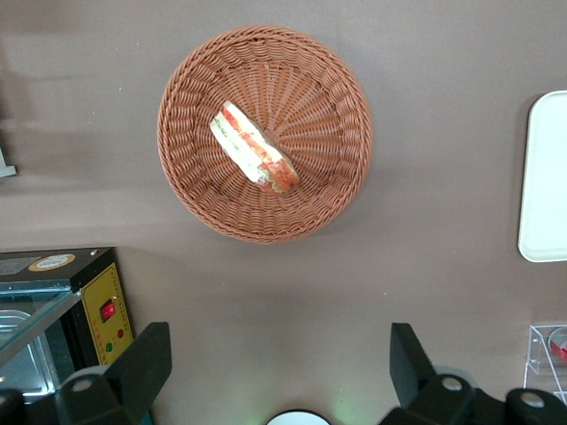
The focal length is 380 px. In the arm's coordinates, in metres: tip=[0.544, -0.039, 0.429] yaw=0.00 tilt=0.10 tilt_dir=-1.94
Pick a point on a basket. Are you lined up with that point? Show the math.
Basket: at (287, 83)
Spot straight below the gripper: (311, 173)
Gap right in the image: about -0.032 m
Gap up in the image: about 0.130 m
Image right, in the arm's axes = (cos(yaw), sin(yaw)) = (cos(0.00), sin(0.00)) = (1.000, 0.000)
Image up, in the arm's axes = (-sin(yaw), cos(yaw)) = (0.000, 1.000)
Move = gap right * image right + gap up * image up = -0.032 * (1.000, 0.000) + 0.130 * (0.000, 1.000) = (-0.032, 0.130) m
New position = tip + move = (0.544, -0.039) + (-0.032, 0.130) = (0.512, 0.091) m
Distance to move = sqrt((-0.032)^2 + 0.130^2) = 0.134 m
Lined up (within 0.02 m)? 0.134 >= 0.02, so no
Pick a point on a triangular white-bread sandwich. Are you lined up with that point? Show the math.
Triangular white-bread sandwich: at (262, 163)
Spot straight below the gripper: (311, 173)
Gap right in the image: about -0.055 m
Gap up in the image: about 0.031 m
Image right, in the arm's axes = (cos(yaw), sin(yaw)) = (cos(0.00), sin(0.00)) = (1.000, 0.000)
Image up, in the arm's axes = (-sin(yaw), cos(yaw)) = (0.000, 1.000)
Move = gap right * image right + gap up * image up = -0.055 * (1.000, 0.000) + 0.031 * (0.000, 1.000) = (-0.055, 0.031) m
New position = tip + move = (0.544, -0.039) + (-0.055, 0.031) = (0.489, -0.008) m
Distance to move = sqrt((-0.055)^2 + 0.031^2) = 0.063 m
Lined up (within 0.02 m)? 0.063 >= 0.02, so no
